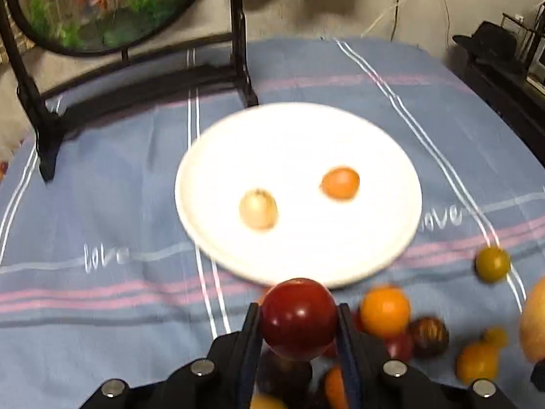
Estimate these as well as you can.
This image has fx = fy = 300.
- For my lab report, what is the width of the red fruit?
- approximately 2.9 cm
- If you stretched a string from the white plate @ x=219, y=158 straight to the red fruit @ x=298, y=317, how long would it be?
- approximately 27.2 cm
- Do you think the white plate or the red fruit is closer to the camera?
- the red fruit
